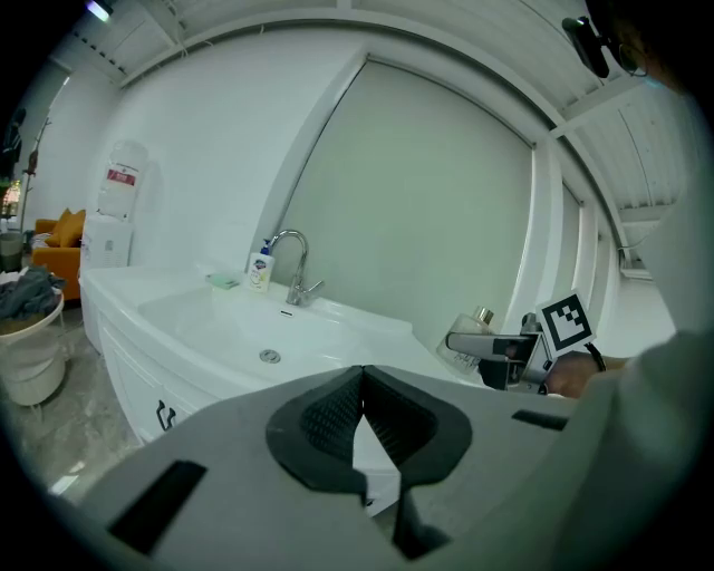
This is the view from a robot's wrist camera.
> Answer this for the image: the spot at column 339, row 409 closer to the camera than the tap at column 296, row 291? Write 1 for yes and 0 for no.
1
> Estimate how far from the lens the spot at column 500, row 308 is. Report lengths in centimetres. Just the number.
94.3
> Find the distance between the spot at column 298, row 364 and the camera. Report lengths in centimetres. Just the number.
50.7
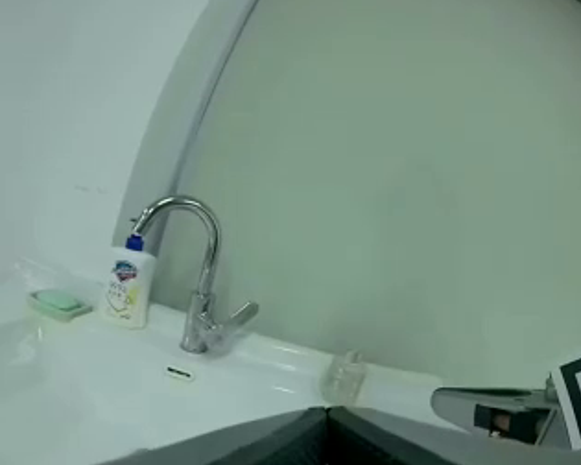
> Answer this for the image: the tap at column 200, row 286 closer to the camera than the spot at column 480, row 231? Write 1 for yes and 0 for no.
1
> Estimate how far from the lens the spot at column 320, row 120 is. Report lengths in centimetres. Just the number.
71.4
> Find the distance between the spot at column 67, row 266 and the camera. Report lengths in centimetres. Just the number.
56.7
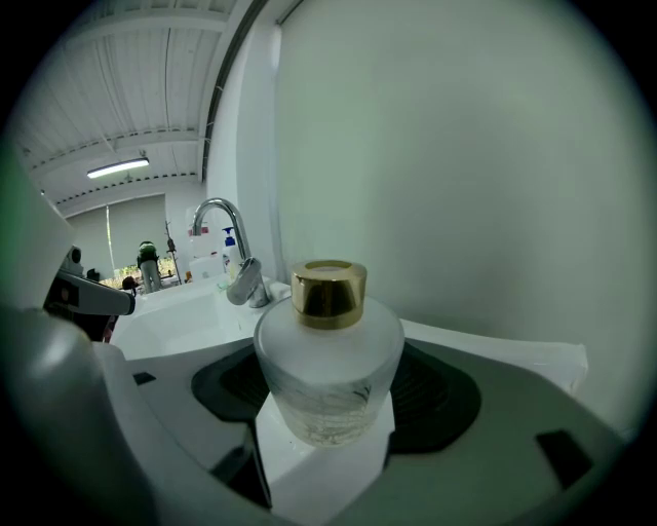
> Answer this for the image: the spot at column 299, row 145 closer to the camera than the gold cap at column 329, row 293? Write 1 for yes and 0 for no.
0
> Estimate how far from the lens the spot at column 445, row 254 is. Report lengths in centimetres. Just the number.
21.8
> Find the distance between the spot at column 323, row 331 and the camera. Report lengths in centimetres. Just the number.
5.3
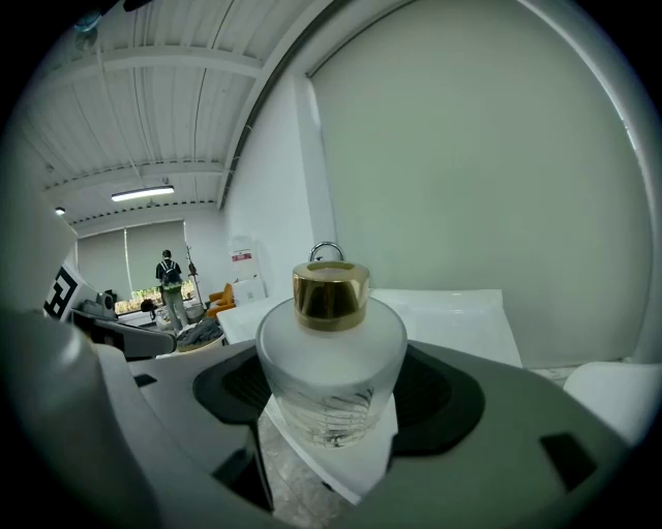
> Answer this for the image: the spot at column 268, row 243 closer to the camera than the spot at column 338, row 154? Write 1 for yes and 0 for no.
0
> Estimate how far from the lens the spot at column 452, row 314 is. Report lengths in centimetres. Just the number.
37.1
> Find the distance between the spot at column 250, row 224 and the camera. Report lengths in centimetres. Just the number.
169.2
